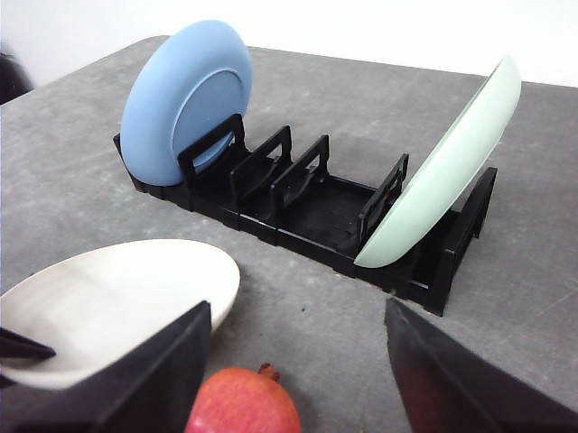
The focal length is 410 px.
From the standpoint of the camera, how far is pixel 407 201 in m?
0.255

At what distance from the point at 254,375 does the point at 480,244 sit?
26.2 centimetres

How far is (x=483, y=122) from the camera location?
0.808 ft

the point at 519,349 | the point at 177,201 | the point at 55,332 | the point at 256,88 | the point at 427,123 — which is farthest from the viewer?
the point at 256,88

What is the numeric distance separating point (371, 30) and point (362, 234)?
0.508 metres

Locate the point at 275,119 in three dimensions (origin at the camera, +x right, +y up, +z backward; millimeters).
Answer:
(-32, 149, -632)

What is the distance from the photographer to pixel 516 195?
44.8 centimetres

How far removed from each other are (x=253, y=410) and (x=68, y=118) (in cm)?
66.2

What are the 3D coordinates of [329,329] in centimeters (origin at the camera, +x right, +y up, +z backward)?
(2.8, -9.8, -35.0)

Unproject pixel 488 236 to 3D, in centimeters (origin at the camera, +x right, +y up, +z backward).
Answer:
(19.0, -2.1, -40.8)

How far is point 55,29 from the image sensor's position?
119.6 centimetres

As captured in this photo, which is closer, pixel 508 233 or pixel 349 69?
pixel 508 233

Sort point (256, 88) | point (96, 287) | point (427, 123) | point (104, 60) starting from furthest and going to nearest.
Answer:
point (104, 60) > point (256, 88) > point (427, 123) > point (96, 287)

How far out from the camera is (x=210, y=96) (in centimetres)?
43.2

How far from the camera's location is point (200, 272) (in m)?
0.396

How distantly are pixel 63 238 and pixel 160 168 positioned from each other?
0.500ft

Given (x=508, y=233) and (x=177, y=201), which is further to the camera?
(x=177, y=201)

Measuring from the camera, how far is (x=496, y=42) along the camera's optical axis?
63.2cm

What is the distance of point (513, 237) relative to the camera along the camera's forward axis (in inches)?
15.90

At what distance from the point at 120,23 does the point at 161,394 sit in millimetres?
1159

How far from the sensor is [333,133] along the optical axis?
58.5 cm

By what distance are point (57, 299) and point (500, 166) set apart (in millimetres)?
492
